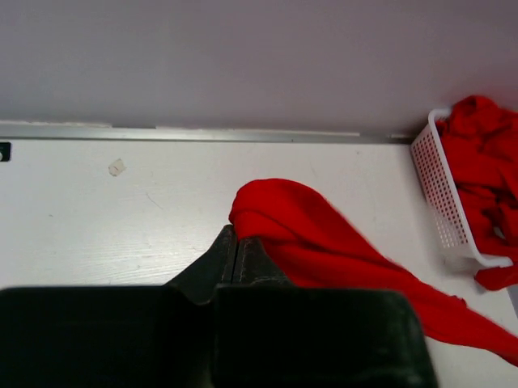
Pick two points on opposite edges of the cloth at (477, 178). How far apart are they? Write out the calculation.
Real size ~ 40.7 cm
Edges: (477, 96), (477, 281)
Size in pixels = 281 - 96 = 185 px
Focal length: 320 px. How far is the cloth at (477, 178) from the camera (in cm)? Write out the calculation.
Depth = focal length * real size / size in pixels = 320 * 40.7 / 185 = 70.4 cm
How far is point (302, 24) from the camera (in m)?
0.417
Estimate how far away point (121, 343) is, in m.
0.031
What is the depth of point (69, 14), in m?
0.350
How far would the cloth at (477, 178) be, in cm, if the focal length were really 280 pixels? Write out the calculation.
Depth = focal length * real size / size in pixels = 280 * 40.7 / 185 = 61.6 cm
